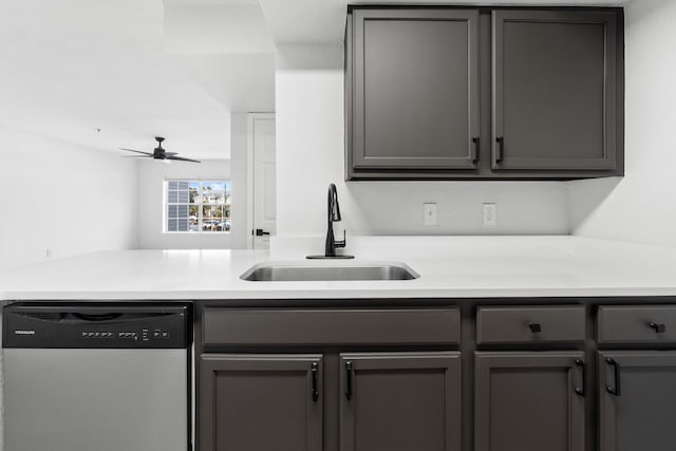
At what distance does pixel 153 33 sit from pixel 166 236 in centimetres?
770

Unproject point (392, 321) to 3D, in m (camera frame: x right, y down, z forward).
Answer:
(0.16, 0.29, 1.21)

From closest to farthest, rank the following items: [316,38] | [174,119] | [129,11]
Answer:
[316,38] → [129,11] → [174,119]

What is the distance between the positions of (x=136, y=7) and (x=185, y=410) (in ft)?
7.90

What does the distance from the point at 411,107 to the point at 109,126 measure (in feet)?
18.6

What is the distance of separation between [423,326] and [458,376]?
0.62 feet

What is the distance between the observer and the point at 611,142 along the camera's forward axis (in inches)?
66.8

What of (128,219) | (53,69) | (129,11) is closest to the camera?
(129,11)

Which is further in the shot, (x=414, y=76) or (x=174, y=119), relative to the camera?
(x=174, y=119)

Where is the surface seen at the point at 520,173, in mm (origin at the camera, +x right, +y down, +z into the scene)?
(778, -221, 1707)

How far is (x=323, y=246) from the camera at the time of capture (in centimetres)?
202

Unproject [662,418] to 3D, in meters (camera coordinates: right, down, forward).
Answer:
(0.99, 0.59, 1.22)

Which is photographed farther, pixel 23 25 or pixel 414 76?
pixel 23 25

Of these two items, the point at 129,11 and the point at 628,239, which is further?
the point at 129,11

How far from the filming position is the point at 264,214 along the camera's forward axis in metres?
4.46

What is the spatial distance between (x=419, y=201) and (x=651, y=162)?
37.4 inches

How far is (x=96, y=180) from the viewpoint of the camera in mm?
8328

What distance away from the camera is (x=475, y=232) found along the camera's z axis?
205 cm

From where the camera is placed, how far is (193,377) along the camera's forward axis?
1207 mm

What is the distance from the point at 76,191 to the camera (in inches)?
305

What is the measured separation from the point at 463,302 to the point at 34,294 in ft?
4.18

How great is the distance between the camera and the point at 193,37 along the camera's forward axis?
8.55 feet

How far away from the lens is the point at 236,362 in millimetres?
1194
